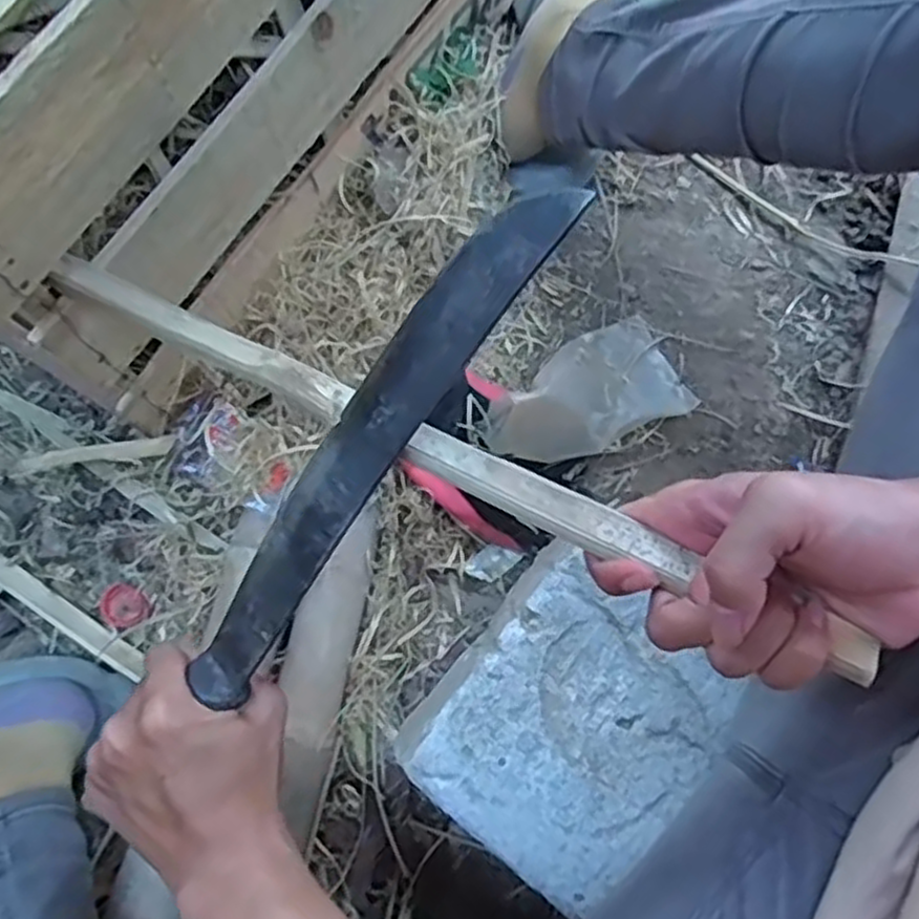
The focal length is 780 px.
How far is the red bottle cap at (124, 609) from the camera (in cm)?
60.1
